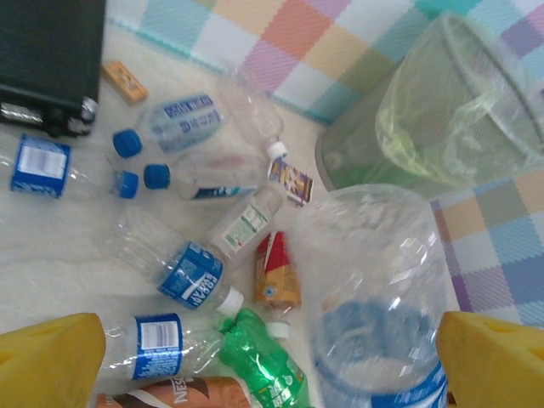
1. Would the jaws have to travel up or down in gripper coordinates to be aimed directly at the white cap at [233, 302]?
down
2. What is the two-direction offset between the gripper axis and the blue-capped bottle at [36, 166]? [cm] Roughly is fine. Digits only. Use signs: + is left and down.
(+21, +3)
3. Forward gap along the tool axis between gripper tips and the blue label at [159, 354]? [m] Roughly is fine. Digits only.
0.14
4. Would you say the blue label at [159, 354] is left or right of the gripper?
left
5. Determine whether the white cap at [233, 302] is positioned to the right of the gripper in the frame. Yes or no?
No
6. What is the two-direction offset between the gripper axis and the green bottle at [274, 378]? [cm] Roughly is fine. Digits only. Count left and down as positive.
(-1, +24)
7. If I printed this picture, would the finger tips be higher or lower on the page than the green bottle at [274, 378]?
Higher
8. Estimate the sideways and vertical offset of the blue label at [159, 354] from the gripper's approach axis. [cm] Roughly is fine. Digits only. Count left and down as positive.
(+10, +18)
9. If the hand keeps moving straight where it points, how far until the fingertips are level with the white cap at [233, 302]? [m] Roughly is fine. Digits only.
0.22
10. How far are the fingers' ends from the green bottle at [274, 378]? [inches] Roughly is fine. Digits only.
11
